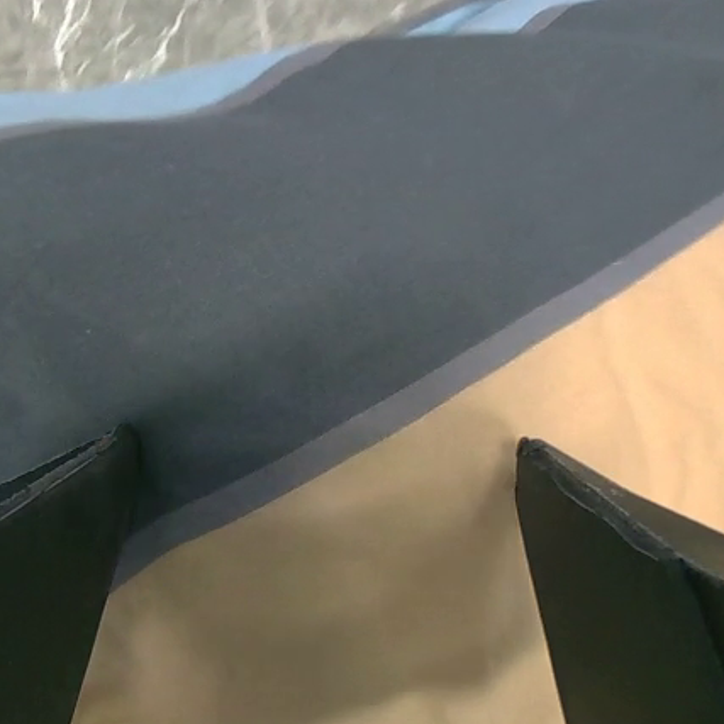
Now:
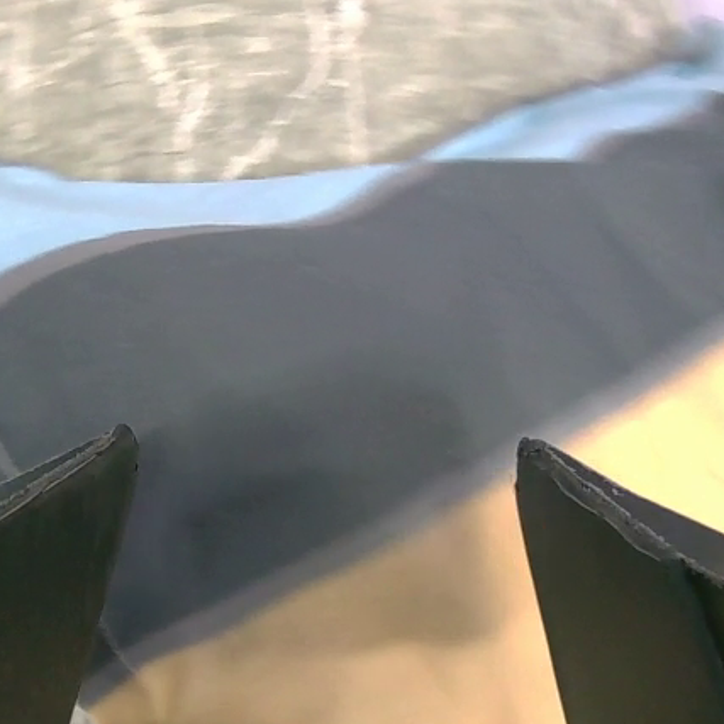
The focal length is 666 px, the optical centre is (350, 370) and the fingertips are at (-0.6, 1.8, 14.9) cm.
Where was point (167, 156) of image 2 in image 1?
[38, 75]
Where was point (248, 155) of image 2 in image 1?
[137, 69]
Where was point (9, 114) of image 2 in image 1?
out of view
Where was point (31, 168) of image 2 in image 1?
out of view
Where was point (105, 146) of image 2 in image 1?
out of view
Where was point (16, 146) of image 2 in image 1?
out of view
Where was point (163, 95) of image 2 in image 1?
[27, 5]
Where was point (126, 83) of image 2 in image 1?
out of view
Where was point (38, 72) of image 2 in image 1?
out of view
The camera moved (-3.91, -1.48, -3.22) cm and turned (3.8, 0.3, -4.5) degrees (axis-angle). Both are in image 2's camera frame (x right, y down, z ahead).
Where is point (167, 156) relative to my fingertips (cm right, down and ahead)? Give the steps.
Match in image 1: (38, 75)
Lens distortion: small
Corrected for the turn = (38, 75) rotated by (-3.8, -0.3, 4.5) degrees = (64, 103)
Shift in x = 64 - 167 = -103 px
Pixels from centre = 64 - 350 = -286 px
Depth = (focal length * move right - pixels from centre * move ahead) / shift = (666 * (-3.91) - (-286) * (-3.22)) / (-103) = (-2604.06 - 920.92) / (-103) = -3524.98 / (-103) = 34.2 cm
Right of the camera: about -9.5 cm
Down from the camera: about -11.1 cm
From the fingertips = (right, down, depth) - fingertips = (-9.5, -11.1, 34.2) - (-0.6, 1.8, 14.9) = (-8.9, -12.9, 19.3) cm
Between the fingers? no
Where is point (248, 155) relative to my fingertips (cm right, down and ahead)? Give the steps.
Match in image 1: (137, 69)
Lens distortion: small
Corrected for the turn = (137, 69) rotated by (-3.8, -0.3, 4.5) degrees = (161, 105)
Shift in x = 161 - 248 = -87 px
Pixels from centre = 161 - 350 = -189 px
Depth = (focal length * move right - pixels from centre * move ahead) / shift = (666 * (-3.91) - (-189) * (-3.22)) / (-87) = (-2604.06 - 608.58) / (-87) = -3212.64 / (-87) = 36.9 cm
Right of the camera = (x - centre x) * depth / focal length = (248 - 350) * 36.9 / 666 = -5.7 cm
Down from the camera = (y - centre y) * depth / focal length = (155 - 370) * 36.9 / 666 = -11.9 cm
From the fingertips = (right, down, depth) - fingertips = (-5.7, -11.9, 36.9) - (-0.6, 1.8, 14.9) = (-5.1, -13.7, 22.0) cm
Between the fingers? no
